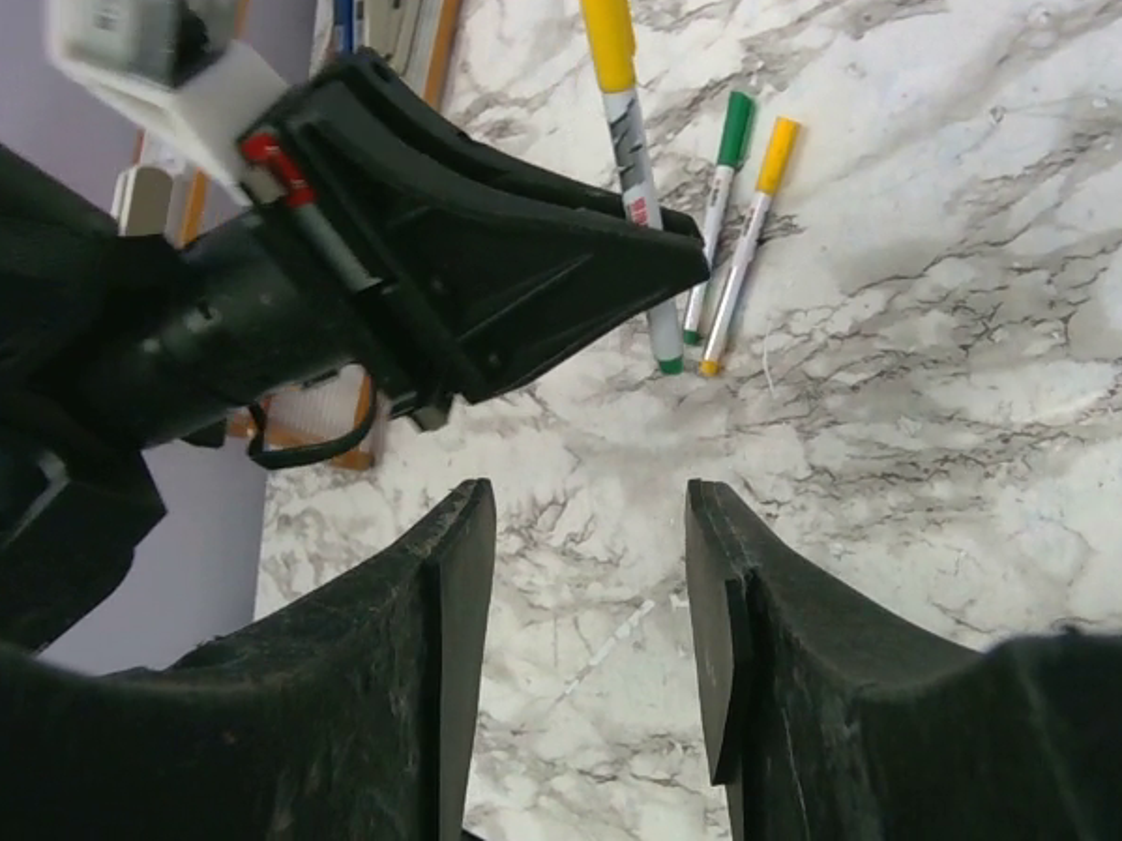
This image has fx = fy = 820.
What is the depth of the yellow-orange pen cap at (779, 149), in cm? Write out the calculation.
Physical size ~ 3.8 cm
Opposite edges: (765, 191), (789, 120)
Size in pixels = sqrt((789 - 765)**2 + (191 - 120)**2) = 75 px
Depth = focal length * physical size / size in pixels = 820 * 3.8 / 75 = 41.5 cm
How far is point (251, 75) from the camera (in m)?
0.217
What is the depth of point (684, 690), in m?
0.436
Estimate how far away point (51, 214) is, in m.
0.220
